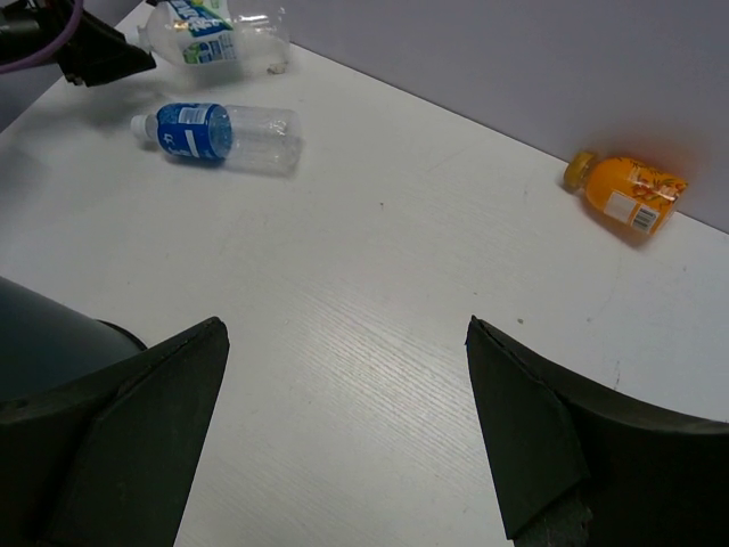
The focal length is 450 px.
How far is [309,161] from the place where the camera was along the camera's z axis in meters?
0.564

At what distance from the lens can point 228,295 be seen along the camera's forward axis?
500 millimetres

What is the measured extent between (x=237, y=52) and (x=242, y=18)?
6.2 cm

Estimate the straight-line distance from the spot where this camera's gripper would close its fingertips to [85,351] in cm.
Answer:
28.7

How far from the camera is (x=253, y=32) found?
0.608m

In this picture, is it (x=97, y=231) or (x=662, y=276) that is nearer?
(x=662, y=276)

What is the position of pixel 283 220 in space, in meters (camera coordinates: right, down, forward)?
(-0.098, -0.071, 0.534)

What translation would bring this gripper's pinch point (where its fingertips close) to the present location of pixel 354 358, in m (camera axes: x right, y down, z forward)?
(-0.004, 0.065, 0.320)

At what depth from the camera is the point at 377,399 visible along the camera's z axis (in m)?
0.453

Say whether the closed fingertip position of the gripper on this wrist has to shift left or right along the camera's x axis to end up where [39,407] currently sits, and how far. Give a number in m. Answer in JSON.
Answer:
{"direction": "left", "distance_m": 0.050}

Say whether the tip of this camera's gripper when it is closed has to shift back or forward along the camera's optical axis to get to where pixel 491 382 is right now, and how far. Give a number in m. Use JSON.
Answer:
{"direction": "back", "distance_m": 0.028}

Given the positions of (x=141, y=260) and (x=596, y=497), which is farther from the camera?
(x=141, y=260)

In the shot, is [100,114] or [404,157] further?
[100,114]

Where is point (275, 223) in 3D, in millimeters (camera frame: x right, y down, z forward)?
(-107, -67, 532)

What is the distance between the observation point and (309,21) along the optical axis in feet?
1.933

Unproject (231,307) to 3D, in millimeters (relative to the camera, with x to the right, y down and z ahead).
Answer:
(-148, 30, 495)

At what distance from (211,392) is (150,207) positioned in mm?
479

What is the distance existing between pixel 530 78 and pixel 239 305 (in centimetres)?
40.7

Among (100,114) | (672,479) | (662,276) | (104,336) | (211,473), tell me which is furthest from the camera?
(100,114)

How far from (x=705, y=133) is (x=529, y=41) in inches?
7.71

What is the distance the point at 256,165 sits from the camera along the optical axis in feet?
1.851

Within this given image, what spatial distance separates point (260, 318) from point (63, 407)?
0.419m

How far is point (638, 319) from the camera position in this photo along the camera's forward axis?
1.561 ft

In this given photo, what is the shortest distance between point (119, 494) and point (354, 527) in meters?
0.376

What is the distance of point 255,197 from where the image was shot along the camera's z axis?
0.546 m

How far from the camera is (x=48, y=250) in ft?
1.735

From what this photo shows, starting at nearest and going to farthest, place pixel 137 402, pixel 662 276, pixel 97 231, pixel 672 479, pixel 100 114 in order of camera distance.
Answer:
pixel 672 479 → pixel 137 402 → pixel 662 276 → pixel 97 231 → pixel 100 114
